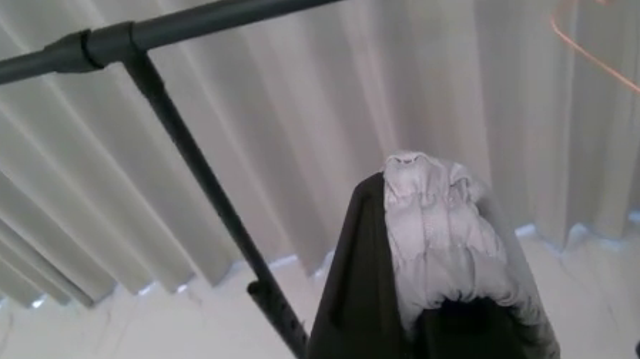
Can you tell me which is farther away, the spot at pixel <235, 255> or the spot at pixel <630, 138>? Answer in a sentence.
It would be the spot at pixel <235, 255>.
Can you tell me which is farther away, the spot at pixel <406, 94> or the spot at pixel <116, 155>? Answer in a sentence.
It would be the spot at pixel <116, 155>.
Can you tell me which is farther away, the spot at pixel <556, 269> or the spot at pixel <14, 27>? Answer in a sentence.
It would be the spot at pixel <556, 269>.
